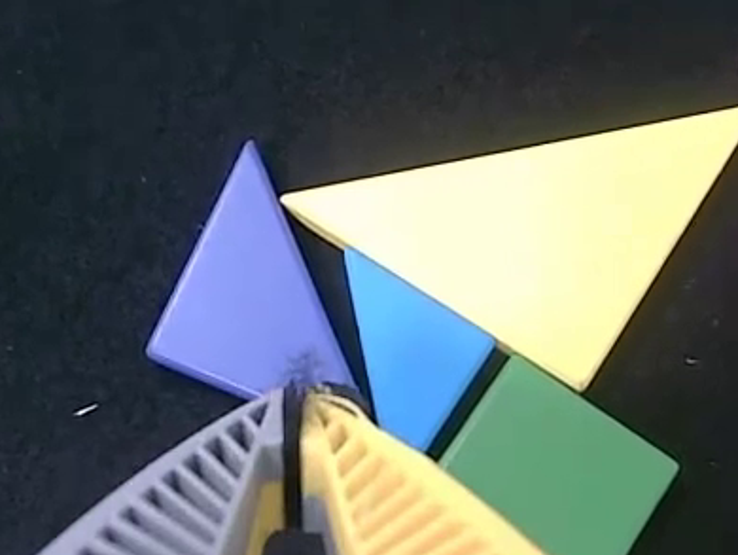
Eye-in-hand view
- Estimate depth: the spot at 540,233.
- ~165 mm
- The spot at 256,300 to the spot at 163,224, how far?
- ~34 mm
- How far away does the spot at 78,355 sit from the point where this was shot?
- ~172 mm
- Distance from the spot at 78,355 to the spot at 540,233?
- ~95 mm
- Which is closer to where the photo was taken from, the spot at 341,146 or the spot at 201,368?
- The spot at 201,368
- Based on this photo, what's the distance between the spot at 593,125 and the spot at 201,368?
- ~95 mm
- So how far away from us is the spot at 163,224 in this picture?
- ~181 mm
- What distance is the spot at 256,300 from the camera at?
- ~161 mm
